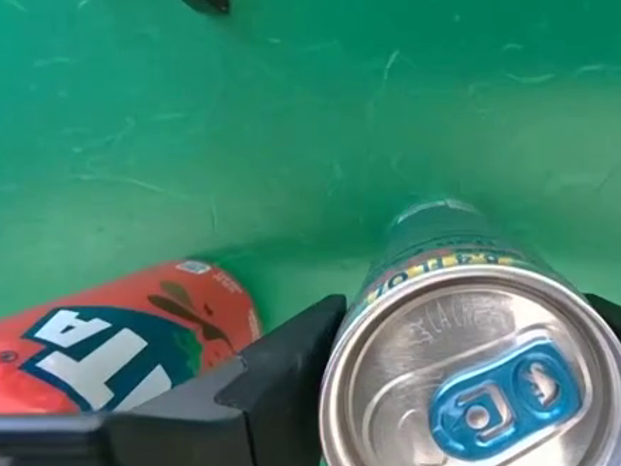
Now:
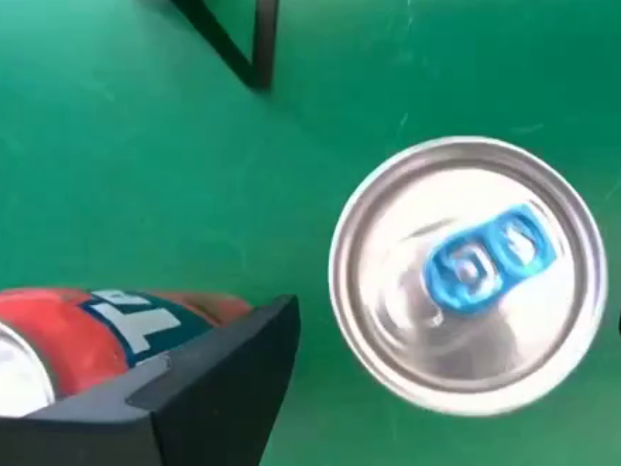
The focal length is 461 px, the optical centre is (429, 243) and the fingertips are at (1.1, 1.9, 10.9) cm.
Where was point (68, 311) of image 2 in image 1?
[13, 381]
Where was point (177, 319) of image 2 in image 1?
[143, 339]
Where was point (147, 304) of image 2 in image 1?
[106, 328]
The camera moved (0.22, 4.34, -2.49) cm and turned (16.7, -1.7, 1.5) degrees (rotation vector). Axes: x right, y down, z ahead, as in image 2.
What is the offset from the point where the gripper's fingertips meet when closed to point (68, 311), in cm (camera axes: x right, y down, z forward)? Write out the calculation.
Same point in image 1: (13, 381)
Lens distortion: small
Without the rotation = (13, 381) rotated by (-16.7, 1.7, -1.5) degrees = (-15, 553)
Disparity in y = 553 - 311 = 242 px
Pixels from centre = 553 - 243 = 310 px
Depth = (focal length * move down - pixels from centre * move ahead) / disparity = (461 * 4.34 - 310 * (-2.49)) / 242 = (2000.74 - (-771.9)) / 242 = 2772.64 / 242 = 11.5 cm
Right of the camera ≈ -9.2 cm
Down from the camera ≈ 1.7 cm
Offset = (right, down, depth) - fingertips = (-9.2, 1.7, 11.5) - (1.1, 1.9, 10.9) = (-10.3, -0.2, 0.6) cm
Is that point where the fingertips would close? no
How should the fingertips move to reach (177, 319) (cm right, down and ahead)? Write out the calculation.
Same point in image 1: (143, 339)
Lens distortion: small
Without the rotation = (143, 339) rotated by (-16.7, 1.7, -1.5) degrees = (135, 498)
Disparity in y = 498 - 319 = 179 px
Pixels from centre = 498 - 243 = 255 px
Depth = (focal length * move down - pixels from centre * move ahead) / disparity = (461 * 4.34 - 255 * (-2.49)) / 179 = (2000.74 - (-634.95)) / 179 = 2635.69 / 179 = 14.7 cm
Right of the camera = (x - centre x) * depth / focal length = (177 - 429) * 14.7 / 461 = -8.0 cm
Down from the camera = (y - centre y) * depth / focal length = (319 - 243) * 14.7 / 461 = 2.4 cm
Offset = (right, down, depth) - fingertips = (-8.0, 2.4, 14.7) - (1.1, 1.9, 10.9) = (-9.1, 0.5, 3.8) cm
Is that point where the fingertips would close? no
